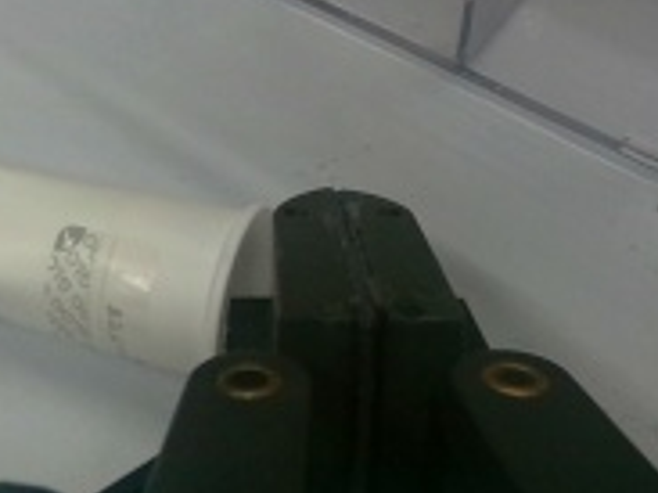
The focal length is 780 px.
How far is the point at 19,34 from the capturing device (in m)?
0.150

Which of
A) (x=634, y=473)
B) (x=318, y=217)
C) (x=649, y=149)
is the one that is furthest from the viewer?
(x=649, y=149)

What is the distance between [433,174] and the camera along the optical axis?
133 mm

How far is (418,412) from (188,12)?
4.10 inches

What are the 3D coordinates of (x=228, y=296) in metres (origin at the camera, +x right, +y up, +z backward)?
(-0.013, -0.006, -0.100)

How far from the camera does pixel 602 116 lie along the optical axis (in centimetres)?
13.3

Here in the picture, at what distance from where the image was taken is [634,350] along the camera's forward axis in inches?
4.66

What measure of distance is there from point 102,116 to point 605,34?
0.091 m

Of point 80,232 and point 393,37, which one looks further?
point 393,37

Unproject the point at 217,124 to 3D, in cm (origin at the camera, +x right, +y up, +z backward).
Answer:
(-2.0, 2.2, -13.9)

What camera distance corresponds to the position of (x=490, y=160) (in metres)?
0.133

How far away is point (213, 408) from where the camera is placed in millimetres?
65

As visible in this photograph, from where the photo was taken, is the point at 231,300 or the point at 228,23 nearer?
the point at 231,300

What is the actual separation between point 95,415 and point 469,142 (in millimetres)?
76

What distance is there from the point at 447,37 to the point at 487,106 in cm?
1.5

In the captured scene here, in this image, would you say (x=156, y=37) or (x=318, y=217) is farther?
(x=156, y=37)

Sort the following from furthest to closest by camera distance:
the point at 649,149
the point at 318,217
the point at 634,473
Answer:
1. the point at 649,149
2. the point at 318,217
3. the point at 634,473

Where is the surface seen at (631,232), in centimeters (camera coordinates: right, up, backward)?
(4.7, 0.2, -12.7)

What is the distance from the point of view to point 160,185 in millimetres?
134

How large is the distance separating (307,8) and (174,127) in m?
0.036

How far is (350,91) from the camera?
0.141 meters

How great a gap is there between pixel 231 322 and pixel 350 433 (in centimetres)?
2.0

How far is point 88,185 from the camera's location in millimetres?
109
